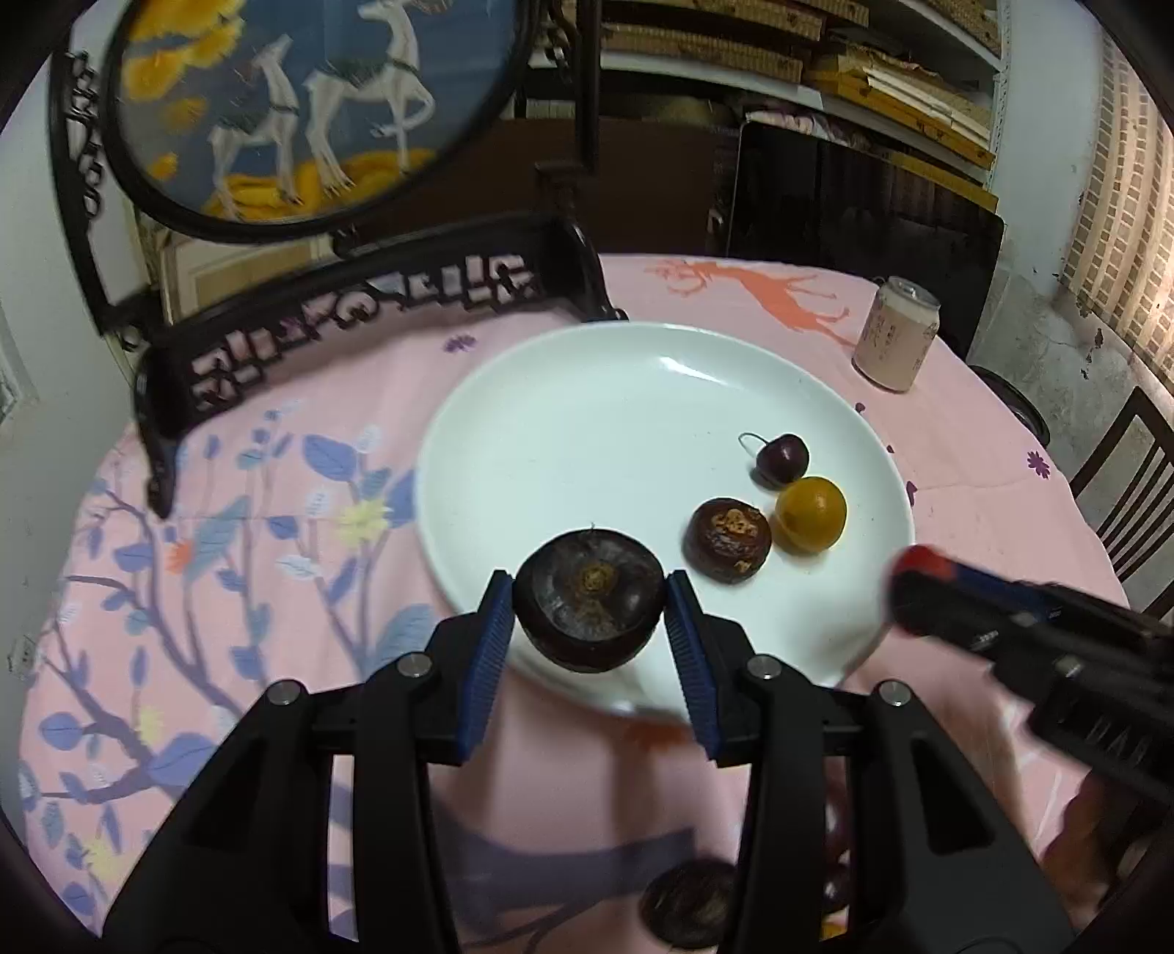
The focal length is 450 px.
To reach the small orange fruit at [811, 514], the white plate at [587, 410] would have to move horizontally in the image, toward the right.
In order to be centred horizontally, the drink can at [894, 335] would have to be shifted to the left.
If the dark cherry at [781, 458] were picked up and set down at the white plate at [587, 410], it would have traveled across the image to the left.
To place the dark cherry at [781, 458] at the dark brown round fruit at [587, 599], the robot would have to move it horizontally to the left in the image.
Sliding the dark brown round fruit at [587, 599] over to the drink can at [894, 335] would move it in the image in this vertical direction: up.
